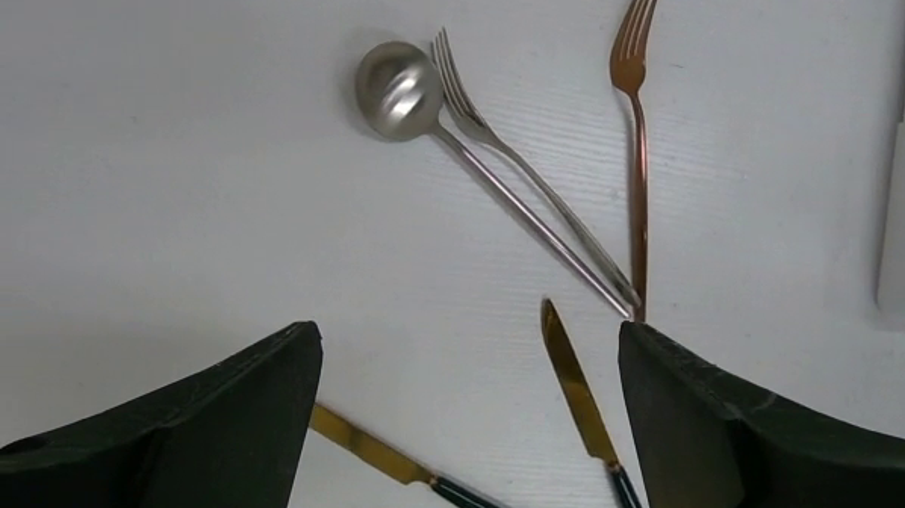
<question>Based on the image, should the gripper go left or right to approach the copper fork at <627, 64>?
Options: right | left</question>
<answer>right</answer>
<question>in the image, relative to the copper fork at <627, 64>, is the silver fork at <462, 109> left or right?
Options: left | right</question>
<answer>left</answer>
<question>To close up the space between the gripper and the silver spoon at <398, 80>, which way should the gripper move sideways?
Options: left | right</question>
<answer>left</answer>
